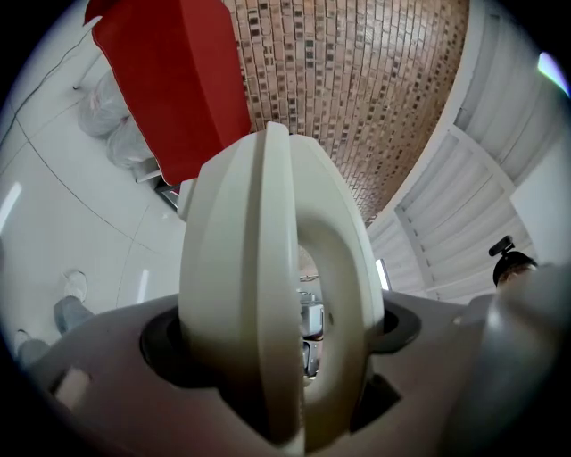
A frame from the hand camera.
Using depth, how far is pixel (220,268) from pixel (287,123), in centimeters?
117.1 centimeters
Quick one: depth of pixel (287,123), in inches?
35.3 inches
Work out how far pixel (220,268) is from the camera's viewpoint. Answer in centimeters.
6.1 centimeters
